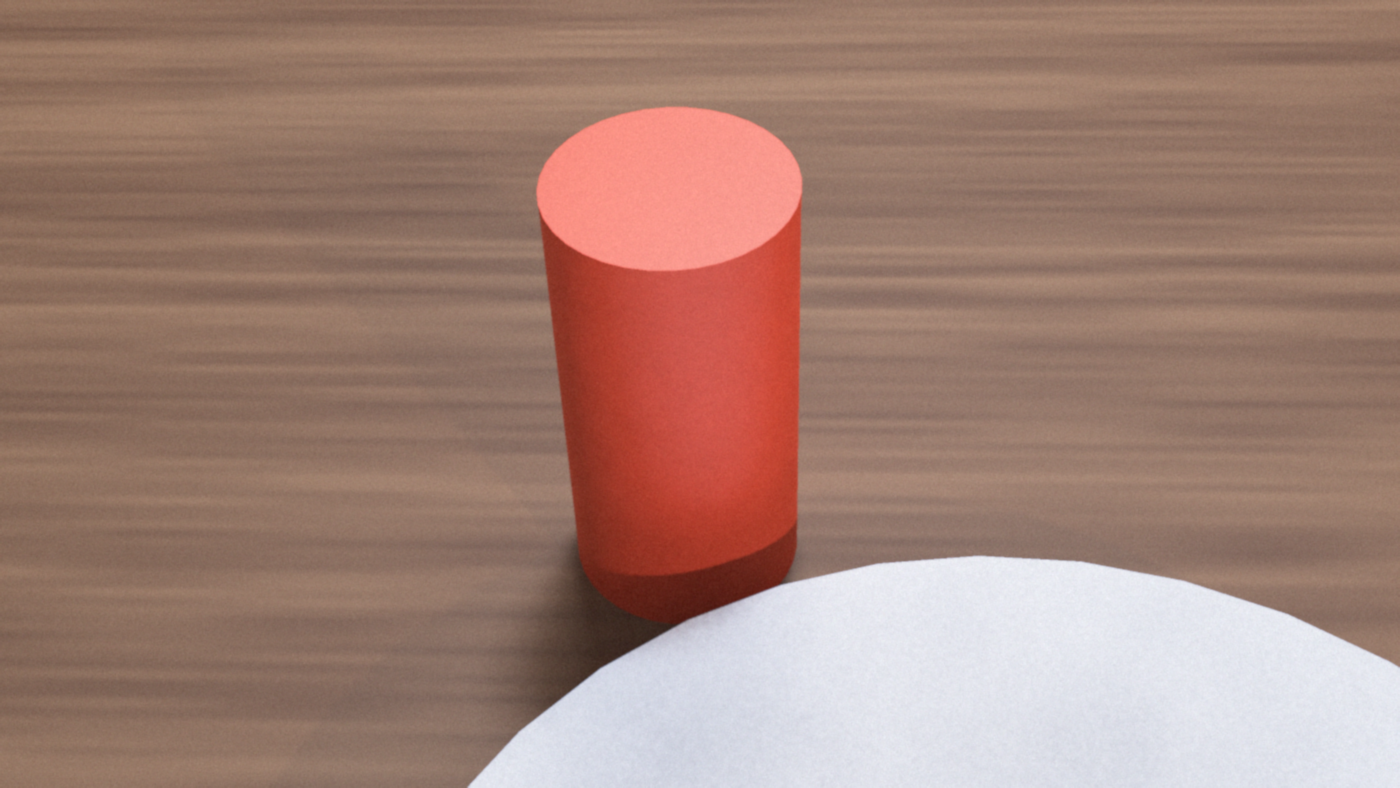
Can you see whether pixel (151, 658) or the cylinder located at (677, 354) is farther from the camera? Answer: pixel (151, 658)
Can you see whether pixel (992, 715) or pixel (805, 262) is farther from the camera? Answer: pixel (805, 262)
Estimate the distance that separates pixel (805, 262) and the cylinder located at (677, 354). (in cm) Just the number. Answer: 9.6
